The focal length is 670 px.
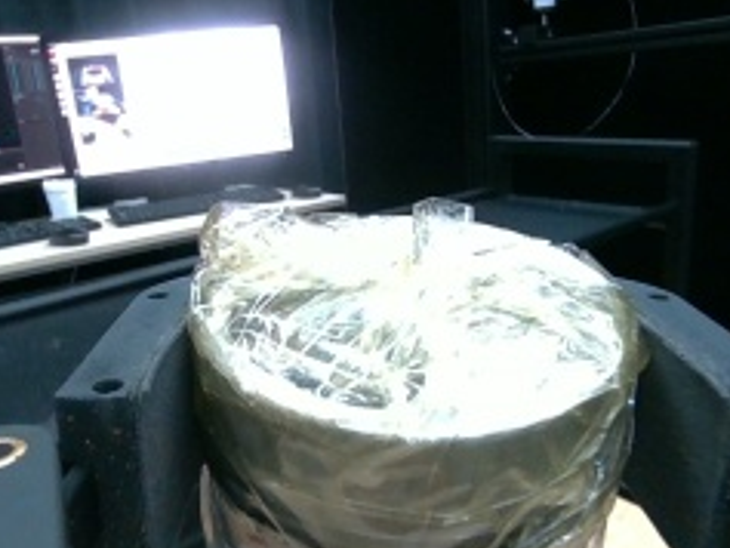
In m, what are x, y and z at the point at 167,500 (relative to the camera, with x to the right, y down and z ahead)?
(-0.024, 0.027, 0.078)

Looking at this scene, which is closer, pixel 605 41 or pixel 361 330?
pixel 361 330

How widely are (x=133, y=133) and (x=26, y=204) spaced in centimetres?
34.9

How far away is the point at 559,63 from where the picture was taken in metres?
1.43

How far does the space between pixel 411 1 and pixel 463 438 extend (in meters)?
1.67

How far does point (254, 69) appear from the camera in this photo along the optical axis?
191.5 cm

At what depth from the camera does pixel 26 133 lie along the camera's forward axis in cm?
169.2

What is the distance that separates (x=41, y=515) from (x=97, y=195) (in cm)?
195.0

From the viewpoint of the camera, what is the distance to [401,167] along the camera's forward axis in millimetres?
1750

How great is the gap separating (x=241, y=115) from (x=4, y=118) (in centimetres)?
62.5

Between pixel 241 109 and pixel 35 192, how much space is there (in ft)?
2.02

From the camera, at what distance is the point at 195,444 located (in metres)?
0.09

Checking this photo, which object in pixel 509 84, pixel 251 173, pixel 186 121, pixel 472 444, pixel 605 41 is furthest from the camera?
pixel 251 173

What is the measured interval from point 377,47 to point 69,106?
831 millimetres

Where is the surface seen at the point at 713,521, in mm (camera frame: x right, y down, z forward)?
(39, 28, 77)

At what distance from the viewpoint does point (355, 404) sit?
0.229 ft

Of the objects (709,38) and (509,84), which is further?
(509,84)

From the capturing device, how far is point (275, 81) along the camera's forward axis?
1942 millimetres

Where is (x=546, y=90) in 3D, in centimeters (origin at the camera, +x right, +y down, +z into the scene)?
(38.8, -39.4, 146.3)

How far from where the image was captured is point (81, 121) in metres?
1.76

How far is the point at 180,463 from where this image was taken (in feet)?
0.27

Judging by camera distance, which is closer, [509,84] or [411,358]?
[411,358]

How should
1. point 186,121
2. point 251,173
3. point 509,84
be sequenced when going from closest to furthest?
1. point 509,84
2. point 186,121
3. point 251,173
